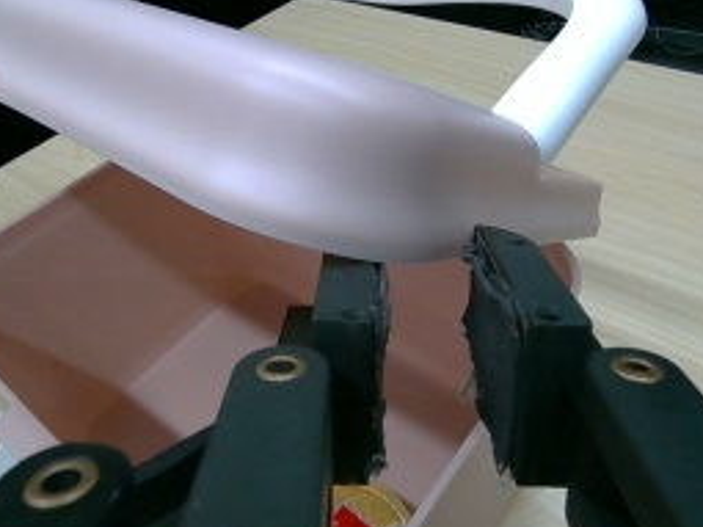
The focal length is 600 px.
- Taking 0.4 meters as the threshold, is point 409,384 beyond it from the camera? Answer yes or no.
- no
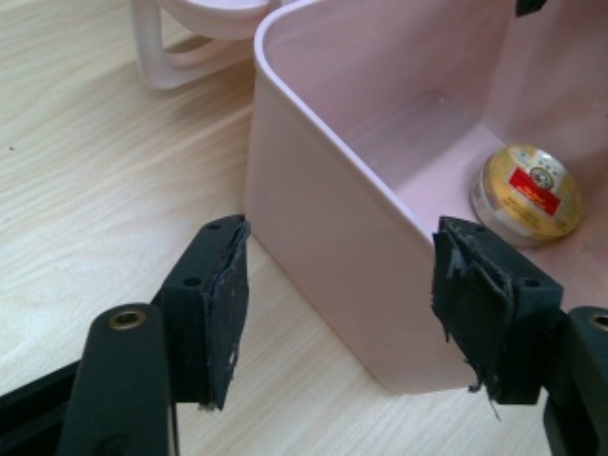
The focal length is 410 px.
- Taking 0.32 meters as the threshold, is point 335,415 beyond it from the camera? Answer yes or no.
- no
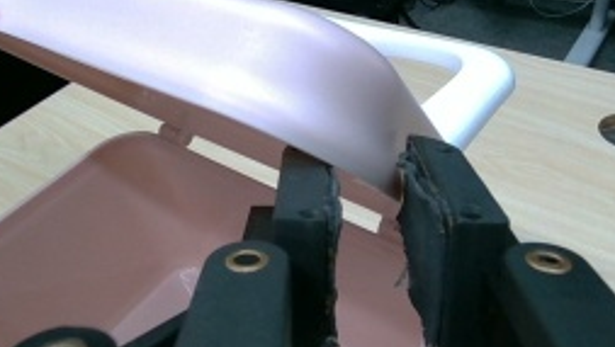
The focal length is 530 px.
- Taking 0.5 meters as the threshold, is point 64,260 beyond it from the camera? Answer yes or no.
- no
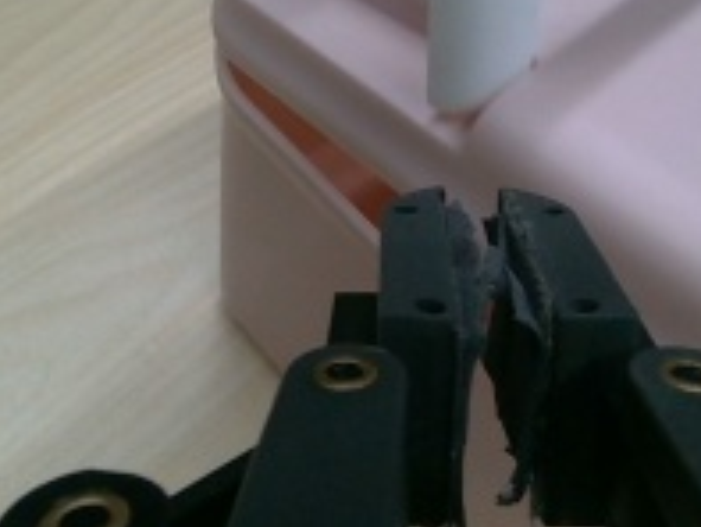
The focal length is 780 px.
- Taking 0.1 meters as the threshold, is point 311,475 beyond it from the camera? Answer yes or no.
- no
